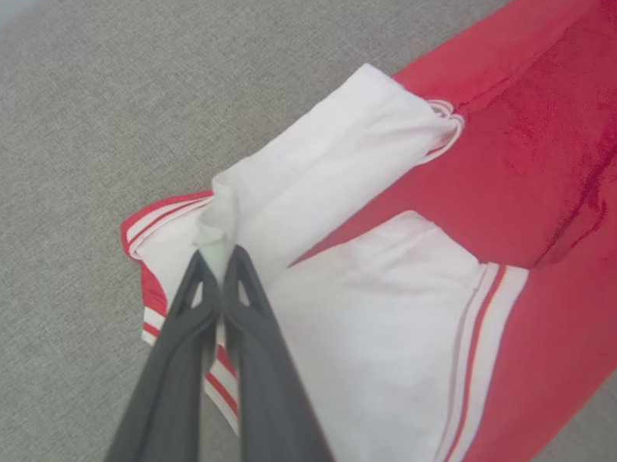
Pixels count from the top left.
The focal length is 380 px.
the point at (127, 33) compared to the point at (137, 175), nearer - the point at (137, 175)
distance from the point at (137, 175) to the point at (266, 38) - 125 mm
depth order the point at (408, 312) vs the point at (169, 98) - farther - the point at (169, 98)
the point at (426, 378)/the point at (266, 38) farther from lens - the point at (266, 38)
the point at (33, 243) depth from viewpoint - 196 mm
point-to-point distance the point at (426, 378)–the point at (408, 312) - 31 mm
